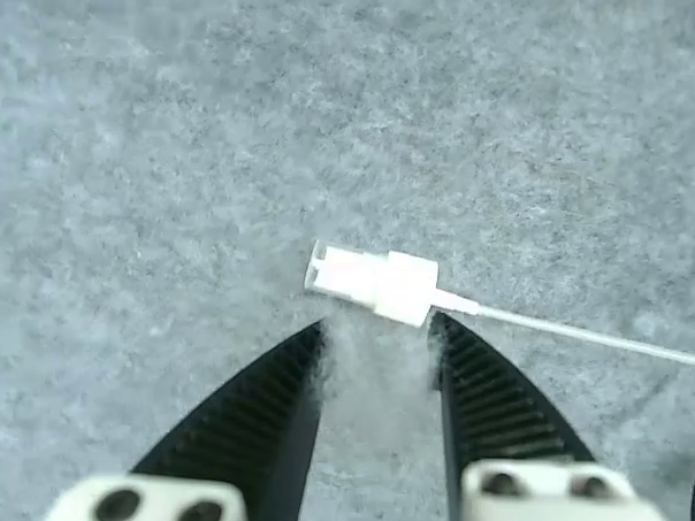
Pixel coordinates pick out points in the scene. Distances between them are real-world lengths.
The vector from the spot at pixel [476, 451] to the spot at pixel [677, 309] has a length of 5.1 inches.
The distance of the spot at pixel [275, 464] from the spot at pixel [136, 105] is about 4.6 inches.
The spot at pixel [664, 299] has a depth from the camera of 7.0 inches.
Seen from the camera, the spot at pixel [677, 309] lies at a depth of 7.0 inches.
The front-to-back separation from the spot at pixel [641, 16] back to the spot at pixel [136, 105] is 0.9 inches.
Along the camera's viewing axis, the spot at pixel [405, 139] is 6.1 inches out.
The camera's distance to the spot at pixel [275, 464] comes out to 3.5 inches.
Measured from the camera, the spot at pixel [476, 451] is 3.5 inches away.
